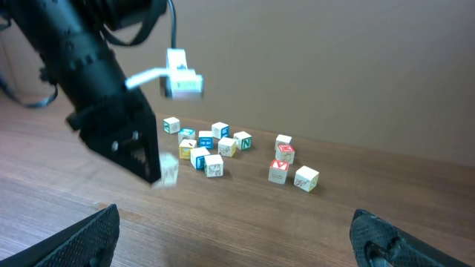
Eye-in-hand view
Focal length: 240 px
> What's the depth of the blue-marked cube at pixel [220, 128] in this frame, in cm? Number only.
57
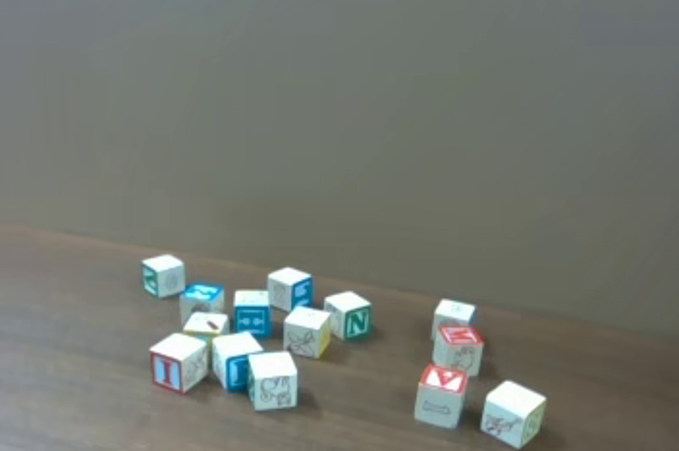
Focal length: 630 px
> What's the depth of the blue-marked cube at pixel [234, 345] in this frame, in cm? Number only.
47
